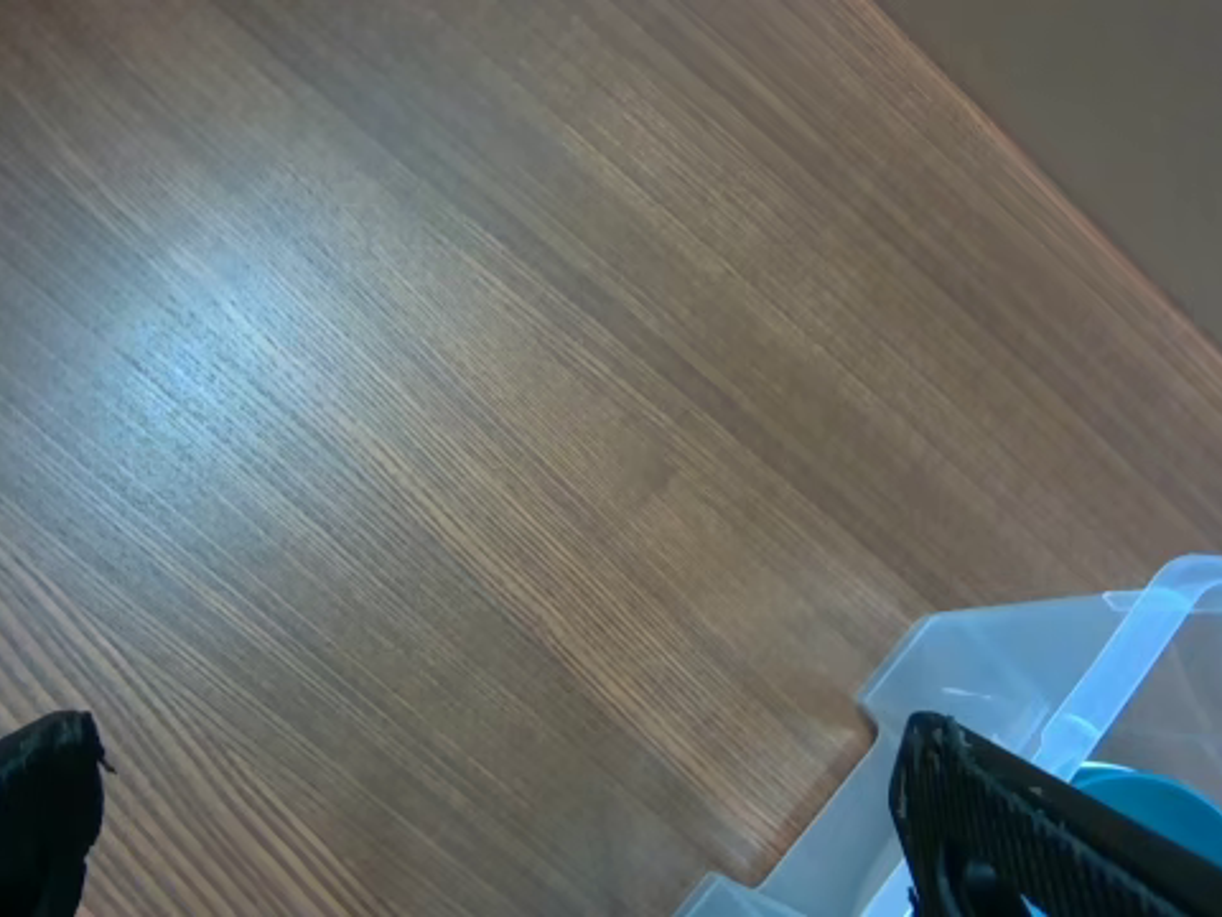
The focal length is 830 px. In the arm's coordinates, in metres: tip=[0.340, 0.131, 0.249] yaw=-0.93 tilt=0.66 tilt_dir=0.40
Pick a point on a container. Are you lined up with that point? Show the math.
Container: at (1011, 676)
Where the gripper would land if lowered vertically: (386, 650)
Offset right in the image ≈ 0.272 m
Offset up in the image ≈ -0.010 m
Image right, in the arm's axes = (cos(yaw), sin(yaw)) = (cos(-0.93), sin(-0.93)) = (0.598, -0.802)
Image up, in the arm's axes = (-sin(yaw), cos(yaw)) = (0.802, 0.598)
Move = offset right * image right + offset up * image up = 0.272 * (0.598, -0.802) + (-0.010) * (0.802, 0.598) = (0.155, -0.224) m
Target = tip + move = (0.340, 0.131) + (0.155, -0.224) = (0.495, -0.093) m
Distance to move = sqrt(0.155^2 + (-0.224)^2) = 0.272 m
Lined up (within 0.02 m)? 0.272 >= 0.02, so no
